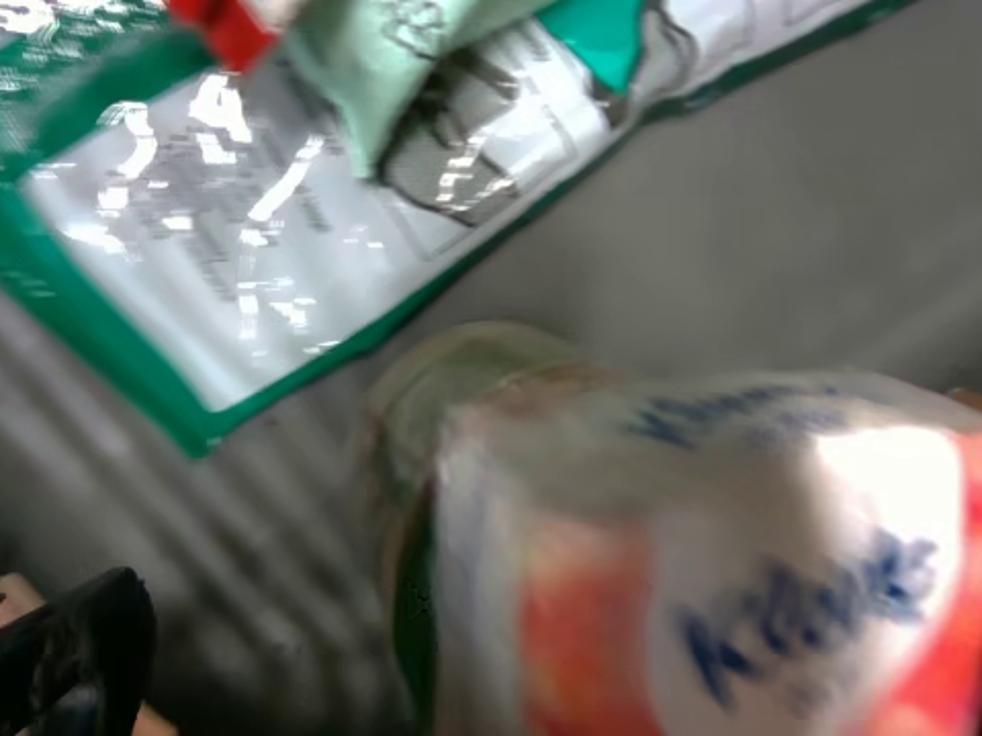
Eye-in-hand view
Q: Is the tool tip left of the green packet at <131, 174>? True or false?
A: false
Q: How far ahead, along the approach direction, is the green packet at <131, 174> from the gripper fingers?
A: 6.4 cm
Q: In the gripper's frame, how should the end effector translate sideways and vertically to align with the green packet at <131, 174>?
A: 7.3 cm to the left; 4.9 cm up
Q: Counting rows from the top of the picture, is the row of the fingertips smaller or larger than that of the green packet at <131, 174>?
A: larger
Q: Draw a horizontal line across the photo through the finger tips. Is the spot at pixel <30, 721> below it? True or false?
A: true
